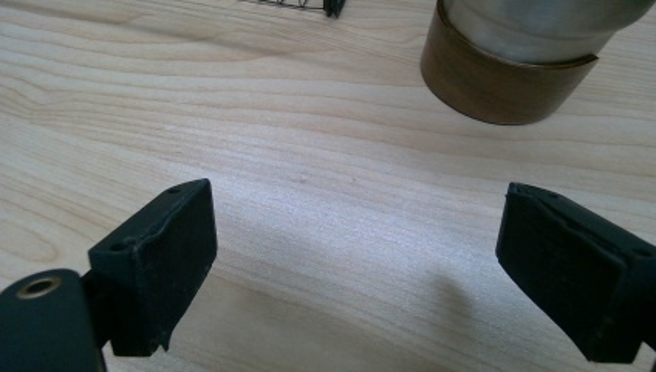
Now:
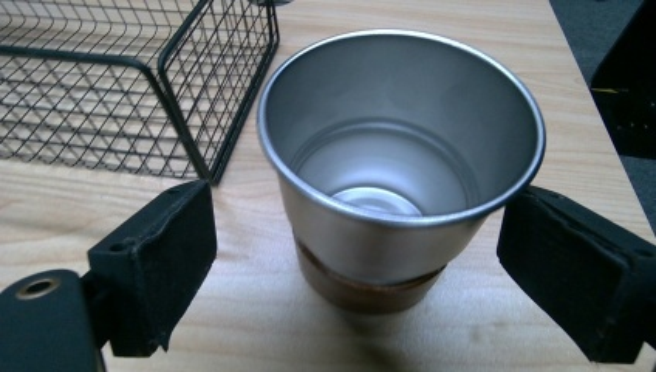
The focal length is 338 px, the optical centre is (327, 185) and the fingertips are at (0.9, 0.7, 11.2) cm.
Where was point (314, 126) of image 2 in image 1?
out of view
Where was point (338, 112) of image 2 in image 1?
out of view
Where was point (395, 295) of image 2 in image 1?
[534, 75]
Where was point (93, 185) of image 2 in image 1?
[215, 7]
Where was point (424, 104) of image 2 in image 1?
out of view
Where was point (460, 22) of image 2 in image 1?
out of view
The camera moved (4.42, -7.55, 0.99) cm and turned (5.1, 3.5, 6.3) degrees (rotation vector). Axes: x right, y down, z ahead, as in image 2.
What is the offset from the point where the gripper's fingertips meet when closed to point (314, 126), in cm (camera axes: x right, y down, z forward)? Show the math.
Same point in image 1: out of view, so can't triangulate
Depth ≈ 13.0 cm
Right of the camera = (x − centre x) × depth / focal length = (314 − 327) × 13.0 / 338 = -0.5 cm
Down from the camera = (y − centre y) × depth / focal length = (126 − 185) × 13.0 / 338 = -2.3 cm
Offset = (right, down, depth) − fingertips = (-0.5, -2.3, 13.0) − (0.9, 0.7, 11.2) = (-1.4, -3.0, 1.8) cm
Would the fingertips close on that exact spot? no
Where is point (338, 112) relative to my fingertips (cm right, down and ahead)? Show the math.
Same point in image 1: out of view, so can't triangulate
Depth ≈ 13.3 cm
Right of the camera = (x − centre x) × depth / focal length = (338 − 327) × 13.3 / 338 = 0.4 cm
Down from the camera = (y − centre y) × depth / focal length = (112 − 185) × 13.3 / 338 = -2.9 cm
Offset = (right, down, depth) − fingertips = (0.4, -2.9, 13.3) − (0.9, 0.7, 11.2) = (-0.5, -3.6, 2.1) cm
Would the fingertips close on that exact spot? no
